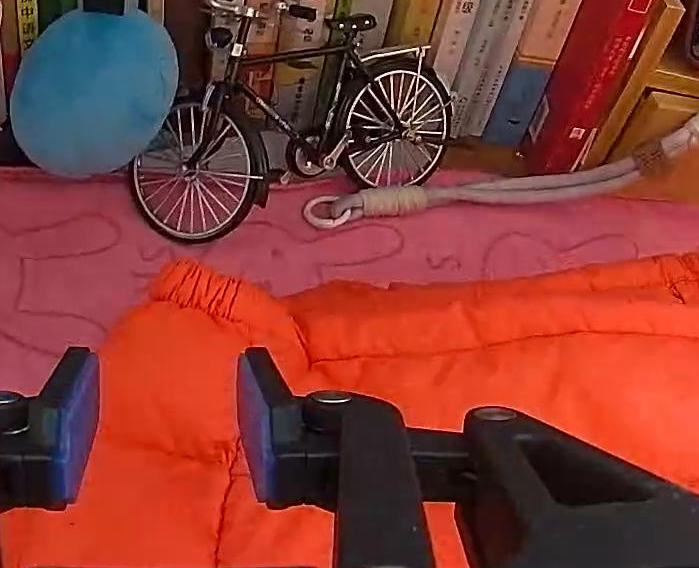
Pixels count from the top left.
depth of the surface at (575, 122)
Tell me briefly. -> 0.363 m or so.
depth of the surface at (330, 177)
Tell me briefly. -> 0.364 m or so.
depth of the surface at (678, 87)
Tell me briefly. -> 0.348 m or so.
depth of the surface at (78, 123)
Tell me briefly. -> 0.271 m or so.
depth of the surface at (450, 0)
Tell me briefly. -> 0.338 m or so.
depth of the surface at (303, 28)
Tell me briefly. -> 0.330 m or so.
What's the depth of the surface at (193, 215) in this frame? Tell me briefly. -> It's roughly 0.325 m from the lens.
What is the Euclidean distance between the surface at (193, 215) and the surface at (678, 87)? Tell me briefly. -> Close to 0.251 m.
